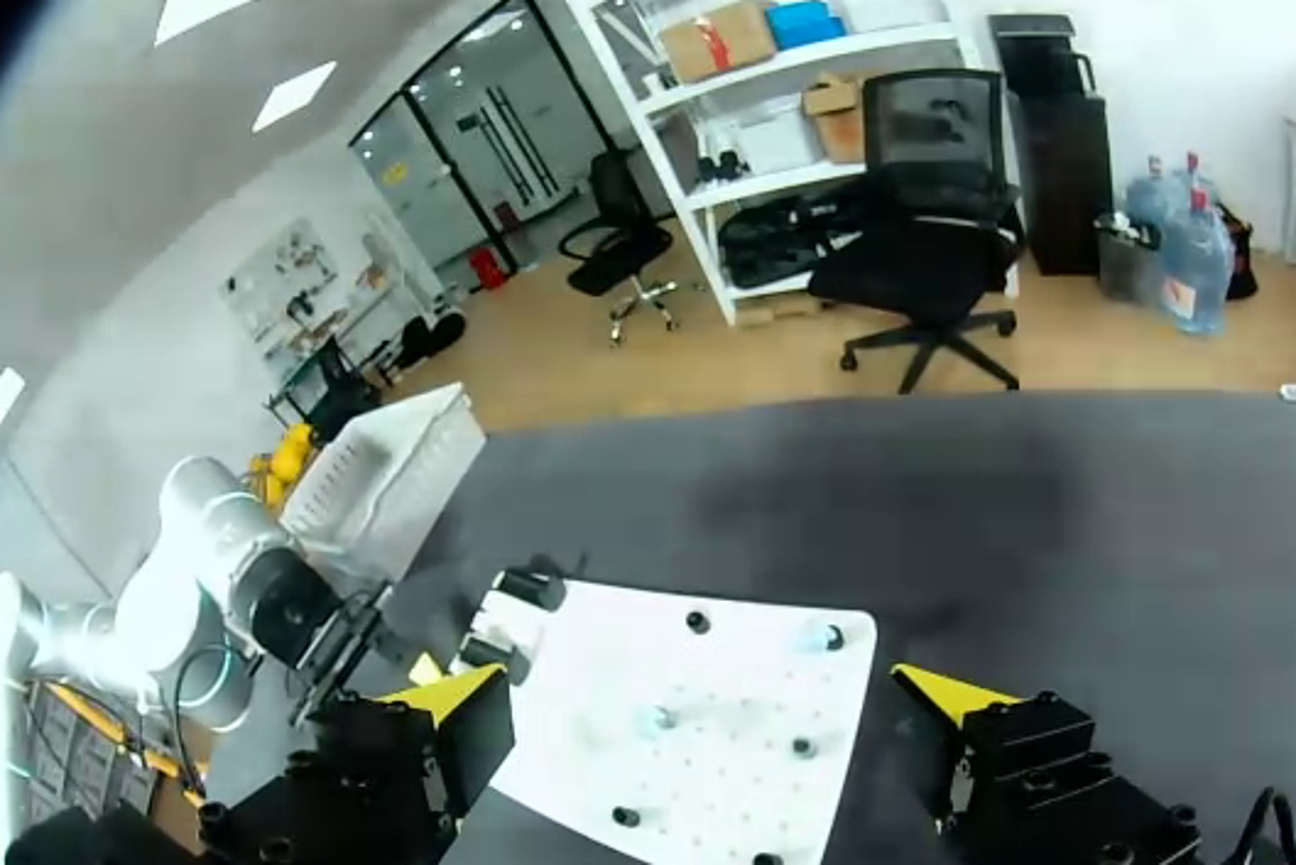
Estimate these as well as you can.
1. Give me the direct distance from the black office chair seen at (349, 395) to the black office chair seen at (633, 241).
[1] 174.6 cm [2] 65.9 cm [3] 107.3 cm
[1]
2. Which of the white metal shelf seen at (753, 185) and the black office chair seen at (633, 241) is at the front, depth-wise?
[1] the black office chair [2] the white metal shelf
[2]
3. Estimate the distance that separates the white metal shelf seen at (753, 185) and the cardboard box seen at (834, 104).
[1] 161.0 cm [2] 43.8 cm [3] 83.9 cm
[2]
